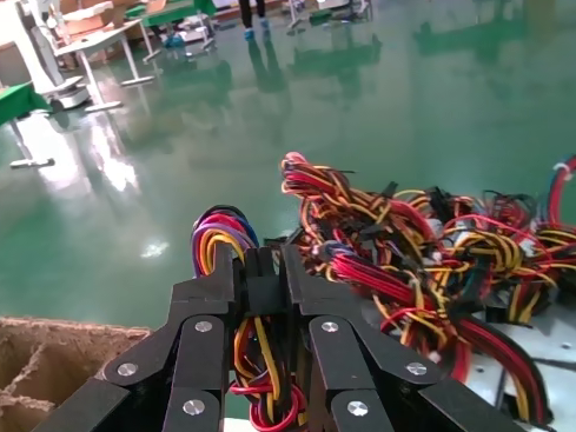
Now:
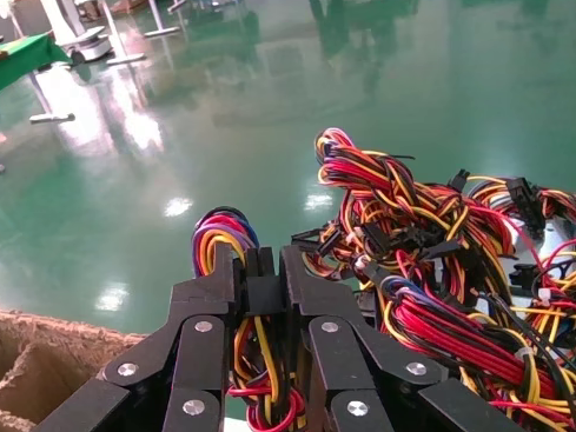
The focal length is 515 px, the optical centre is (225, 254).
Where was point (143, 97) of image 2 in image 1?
[120, 142]
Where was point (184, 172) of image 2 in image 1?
[161, 212]
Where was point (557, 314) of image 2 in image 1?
[447, 270]
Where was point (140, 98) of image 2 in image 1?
[118, 143]
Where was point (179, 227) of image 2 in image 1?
[158, 263]
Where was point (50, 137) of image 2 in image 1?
[29, 181]
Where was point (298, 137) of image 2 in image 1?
[267, 176]
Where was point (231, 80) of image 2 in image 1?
[206, 125]
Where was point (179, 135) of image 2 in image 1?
[156, 178]
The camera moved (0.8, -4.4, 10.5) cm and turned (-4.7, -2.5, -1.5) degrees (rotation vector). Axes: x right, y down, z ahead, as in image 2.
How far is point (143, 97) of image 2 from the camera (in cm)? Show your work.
Same point in image 1: (120, 142)
Lens distortion: small
With the camera's turn undone = (120, 142) rotated by (4.7, 2.5, 1.5) degrees = (145, 95)
Shift in x = 145 - 143 = 2 px, too small to triangulate
Depth by eye ≈ 460.0 cm
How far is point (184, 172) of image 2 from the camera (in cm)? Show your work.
Same point in image 1: (161, 212)
Lens distortion: small
With the camera's turn undone = (161, 212) rotated by (4.7, 2.5, 1.5) degrees = (185, 168)
Shift in y = 168 - 172 = -4 px, too small to triangulate
Depth by eye ≈ 314.8 cm
